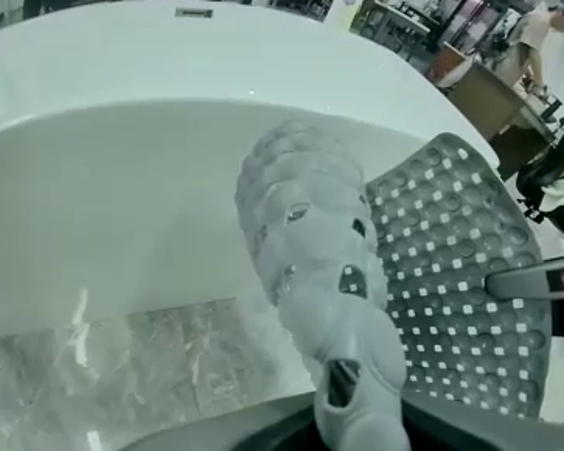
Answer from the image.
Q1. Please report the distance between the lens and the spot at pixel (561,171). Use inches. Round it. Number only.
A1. 33

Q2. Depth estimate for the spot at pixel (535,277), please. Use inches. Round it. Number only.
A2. 5

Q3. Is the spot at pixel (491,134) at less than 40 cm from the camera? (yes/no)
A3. No.

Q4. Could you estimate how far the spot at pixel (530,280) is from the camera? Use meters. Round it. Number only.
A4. 0.12

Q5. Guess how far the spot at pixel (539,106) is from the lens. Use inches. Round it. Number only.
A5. 37

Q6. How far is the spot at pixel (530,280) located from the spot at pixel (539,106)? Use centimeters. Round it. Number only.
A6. 191

